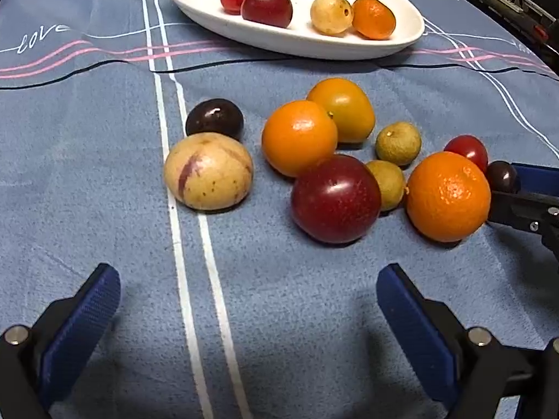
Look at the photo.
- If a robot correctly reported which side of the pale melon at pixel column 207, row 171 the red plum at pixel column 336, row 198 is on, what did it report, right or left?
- right
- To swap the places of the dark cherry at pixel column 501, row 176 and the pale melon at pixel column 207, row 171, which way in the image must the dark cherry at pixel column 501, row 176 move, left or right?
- left
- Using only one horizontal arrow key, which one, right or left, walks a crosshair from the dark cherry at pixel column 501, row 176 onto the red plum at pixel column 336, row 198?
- left
